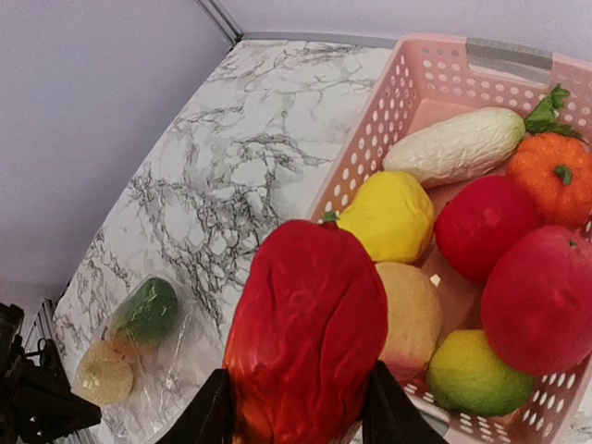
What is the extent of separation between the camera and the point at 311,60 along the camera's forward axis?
43.8cm

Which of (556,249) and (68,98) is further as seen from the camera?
(68,98)

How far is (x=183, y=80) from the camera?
0.613 m

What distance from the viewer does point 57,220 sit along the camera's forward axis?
1.703 feet

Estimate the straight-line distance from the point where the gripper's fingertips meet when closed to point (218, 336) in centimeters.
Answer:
24.6

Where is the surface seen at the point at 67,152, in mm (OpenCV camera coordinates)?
(-418, -127, 490)

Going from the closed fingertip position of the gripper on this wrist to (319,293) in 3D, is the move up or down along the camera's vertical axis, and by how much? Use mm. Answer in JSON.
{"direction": "up", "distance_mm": 31}

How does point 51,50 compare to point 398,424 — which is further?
point 51,50

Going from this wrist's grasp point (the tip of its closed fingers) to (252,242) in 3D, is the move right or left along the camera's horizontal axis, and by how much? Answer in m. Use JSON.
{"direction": "left", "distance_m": 0.042}

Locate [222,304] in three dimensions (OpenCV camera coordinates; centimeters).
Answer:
(-7.2, 9.2, 33.1)

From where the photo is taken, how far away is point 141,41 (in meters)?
0.509

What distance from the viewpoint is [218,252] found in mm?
363

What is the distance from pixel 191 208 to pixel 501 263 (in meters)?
0.372

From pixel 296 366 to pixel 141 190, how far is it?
0.508 metres

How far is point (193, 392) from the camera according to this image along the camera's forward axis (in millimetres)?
300

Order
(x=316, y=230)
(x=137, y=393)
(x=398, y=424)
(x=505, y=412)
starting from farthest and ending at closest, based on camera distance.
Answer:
1. (x=137, y=393)
2. (x=505, y=412)
3. (x=316, y=230)
4. (x=398, y=424)

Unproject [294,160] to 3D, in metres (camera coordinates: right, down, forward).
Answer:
(0.006, -0.069, 0.368)

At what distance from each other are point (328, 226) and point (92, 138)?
0.594 m

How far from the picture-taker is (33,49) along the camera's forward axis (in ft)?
1.205

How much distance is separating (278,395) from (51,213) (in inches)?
24.96

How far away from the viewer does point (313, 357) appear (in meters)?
0.080

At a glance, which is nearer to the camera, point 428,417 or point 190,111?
point 428,417

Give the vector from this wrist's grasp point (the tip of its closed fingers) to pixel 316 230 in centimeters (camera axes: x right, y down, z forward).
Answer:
(0.6, -4.8, 0.2)

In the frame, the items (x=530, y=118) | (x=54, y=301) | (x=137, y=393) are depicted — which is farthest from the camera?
(x=54, y=301)

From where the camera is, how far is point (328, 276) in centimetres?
8.8

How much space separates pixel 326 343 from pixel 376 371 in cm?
1.9

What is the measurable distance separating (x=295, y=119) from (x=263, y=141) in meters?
0.051
